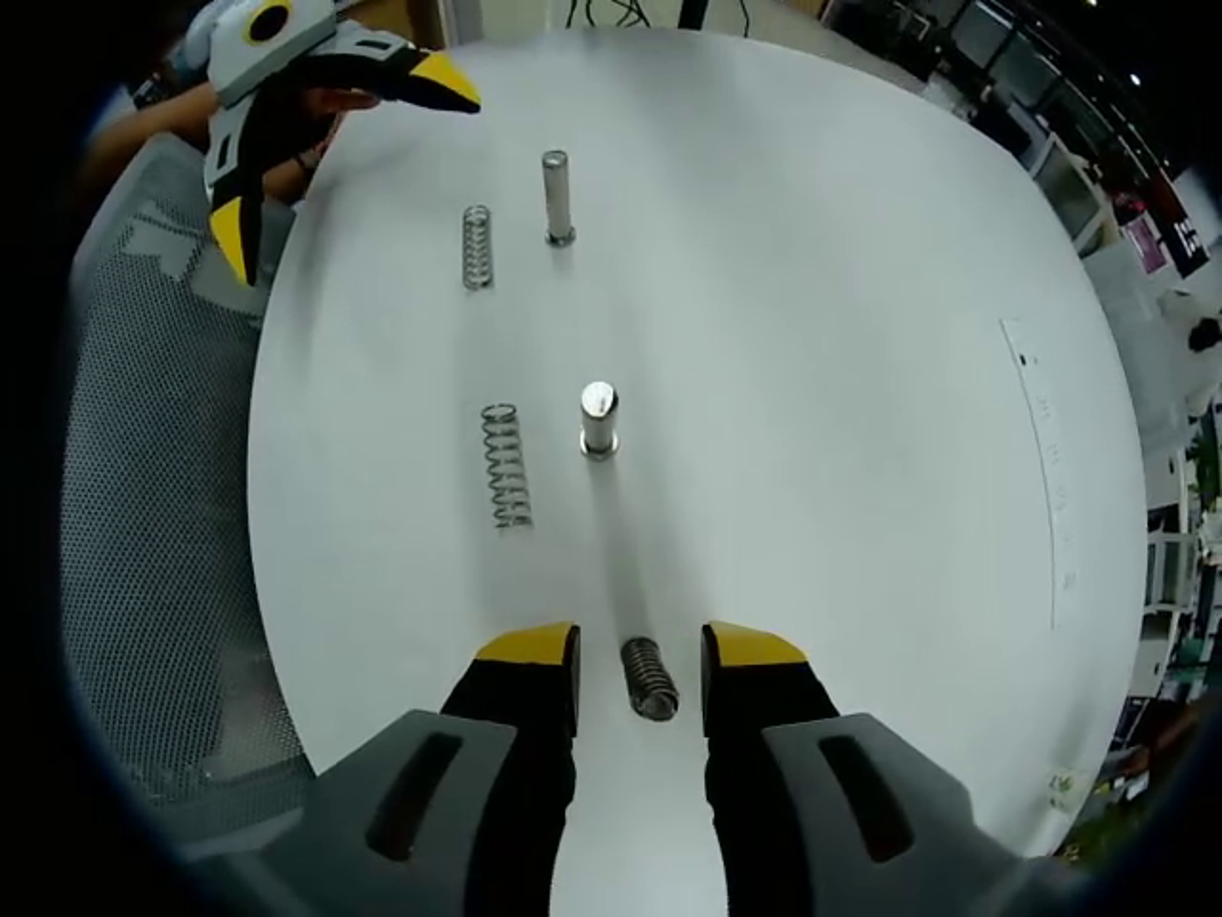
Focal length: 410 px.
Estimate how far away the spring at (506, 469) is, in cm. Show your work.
Actual size ≈ 5.6 cm
Opposite edges: (497, 404), (514, 527)
Size in pixels = √((514 − 497)² + (527 − 404)²) = 124 px
Distance from the camera = focal length × actual size / size in pixels = 410 × 5.6 / 124 = 18.5 cm
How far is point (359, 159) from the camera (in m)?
0.211
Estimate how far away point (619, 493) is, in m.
0.175
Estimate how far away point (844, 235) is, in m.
0.222
